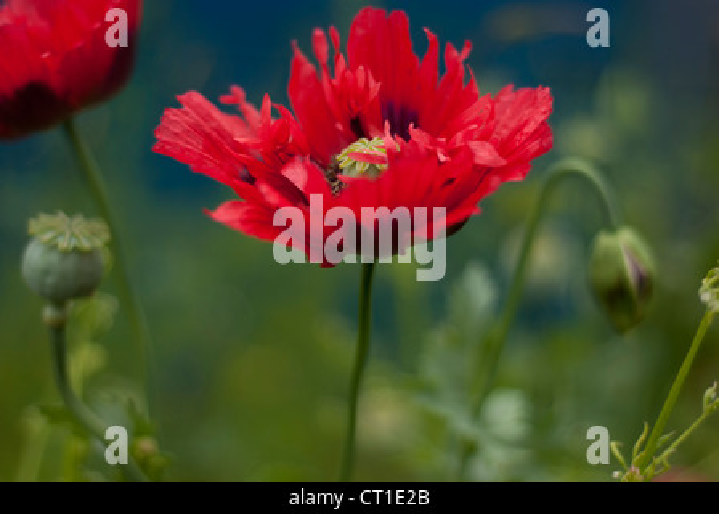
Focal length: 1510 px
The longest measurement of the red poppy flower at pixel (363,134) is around 10.0 centimeters.
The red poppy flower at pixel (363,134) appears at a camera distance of 41.4 centimeters.
